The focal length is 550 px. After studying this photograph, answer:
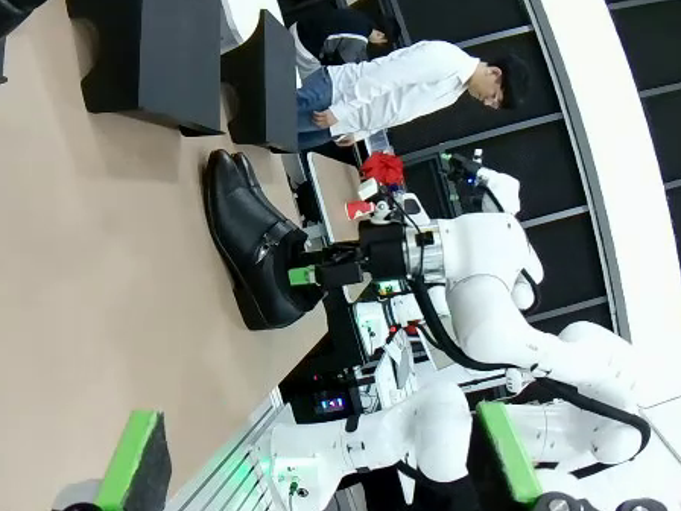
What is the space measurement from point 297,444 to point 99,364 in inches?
25.98

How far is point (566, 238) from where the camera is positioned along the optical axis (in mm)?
4420

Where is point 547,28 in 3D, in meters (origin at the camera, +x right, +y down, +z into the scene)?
(1.695, -1.849, 4.018)

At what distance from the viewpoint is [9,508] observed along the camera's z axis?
296mm

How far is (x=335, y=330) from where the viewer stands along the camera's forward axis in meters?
2.09

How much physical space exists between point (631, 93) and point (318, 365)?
11.323 feet

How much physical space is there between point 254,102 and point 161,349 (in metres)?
0.52

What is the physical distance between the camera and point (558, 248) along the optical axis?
4.45 m

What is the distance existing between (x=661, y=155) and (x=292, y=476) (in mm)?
4166

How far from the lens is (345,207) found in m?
2.46

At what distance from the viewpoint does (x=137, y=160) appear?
0.60 metres

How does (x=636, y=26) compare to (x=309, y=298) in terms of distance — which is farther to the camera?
(x=636, y=26)

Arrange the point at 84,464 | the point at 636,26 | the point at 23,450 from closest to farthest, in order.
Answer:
the point at 23,450
the point at 84,464
the point at 636,26

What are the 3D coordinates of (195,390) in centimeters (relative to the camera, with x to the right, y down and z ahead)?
(-16.4, 15.2, 59.6)

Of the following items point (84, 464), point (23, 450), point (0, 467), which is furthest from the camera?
point (84, 464)

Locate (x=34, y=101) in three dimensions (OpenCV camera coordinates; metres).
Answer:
(-0.276, -0.142, 0.434)

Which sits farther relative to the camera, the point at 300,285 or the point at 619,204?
the point at 619,204

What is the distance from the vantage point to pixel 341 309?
206.7 centimetres

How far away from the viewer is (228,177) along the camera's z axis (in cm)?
76.7

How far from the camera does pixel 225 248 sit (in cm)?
75.1

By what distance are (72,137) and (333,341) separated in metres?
1.70

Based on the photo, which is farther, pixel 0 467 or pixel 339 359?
pixel 339 359

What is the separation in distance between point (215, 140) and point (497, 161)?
3.99m
